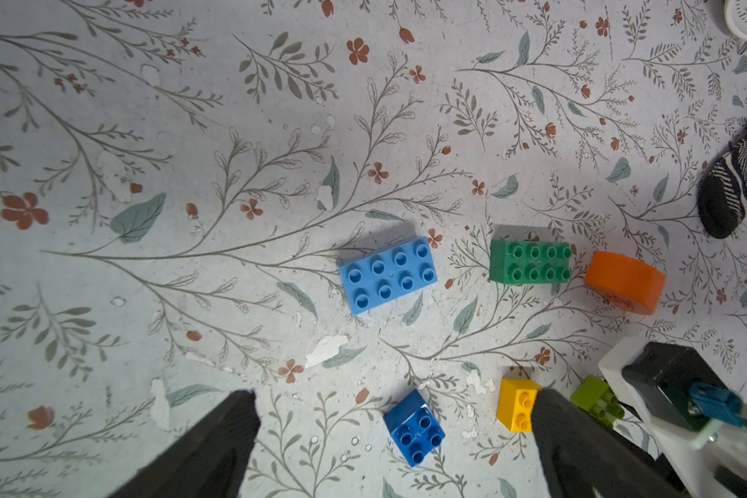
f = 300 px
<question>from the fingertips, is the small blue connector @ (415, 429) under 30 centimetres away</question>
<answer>Yes.</answer>
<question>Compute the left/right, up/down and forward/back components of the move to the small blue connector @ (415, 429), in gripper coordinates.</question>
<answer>0.9 centimetres right, 12.4 centimetres down, 7.0 centimetres forward.</answer>
